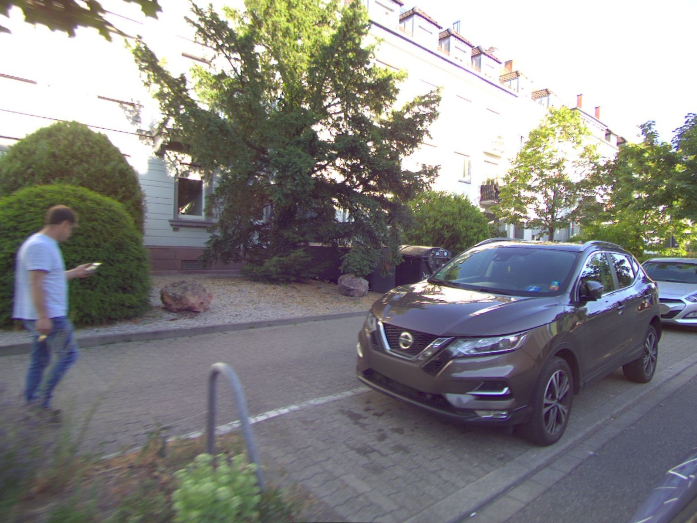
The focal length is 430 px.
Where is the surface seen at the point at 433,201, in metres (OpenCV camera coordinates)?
(3.25, -2.21, 16.64)

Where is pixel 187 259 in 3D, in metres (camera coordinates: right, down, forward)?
(-5.26, -0.05, 13.92)

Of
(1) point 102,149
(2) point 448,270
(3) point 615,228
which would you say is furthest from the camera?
(3) point 615,228

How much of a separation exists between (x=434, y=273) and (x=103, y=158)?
7758 millimetres

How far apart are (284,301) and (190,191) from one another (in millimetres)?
8781

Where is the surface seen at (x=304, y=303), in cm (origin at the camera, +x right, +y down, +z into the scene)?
(-95, 86, 924)

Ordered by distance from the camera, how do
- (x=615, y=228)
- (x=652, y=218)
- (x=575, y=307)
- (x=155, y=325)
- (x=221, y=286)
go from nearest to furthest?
1. (x=575, y=307)
2. (x=155, y=325)
3. (x=221, y=286)
4. (x=615, y=228)
5. (x=652, y=218)

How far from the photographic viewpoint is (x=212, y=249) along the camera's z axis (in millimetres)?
11436

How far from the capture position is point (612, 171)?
19596 mm

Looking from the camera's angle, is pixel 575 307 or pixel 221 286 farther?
pixel 221 286

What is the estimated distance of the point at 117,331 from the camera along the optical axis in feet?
19.9

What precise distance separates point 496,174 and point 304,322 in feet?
72.7

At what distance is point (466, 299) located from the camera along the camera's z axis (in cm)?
361

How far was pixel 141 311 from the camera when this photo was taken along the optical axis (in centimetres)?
721

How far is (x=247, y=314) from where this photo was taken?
25.4ft

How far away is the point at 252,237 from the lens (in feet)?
42.4

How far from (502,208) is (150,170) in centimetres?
1570

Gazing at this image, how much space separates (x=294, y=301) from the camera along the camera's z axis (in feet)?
30.2

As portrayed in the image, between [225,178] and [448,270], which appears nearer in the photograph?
[448,270]

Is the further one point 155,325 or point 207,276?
point 207,276

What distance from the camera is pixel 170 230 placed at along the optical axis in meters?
13.5

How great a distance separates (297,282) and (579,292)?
7975mm

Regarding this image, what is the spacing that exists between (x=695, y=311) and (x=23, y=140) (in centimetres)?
1396
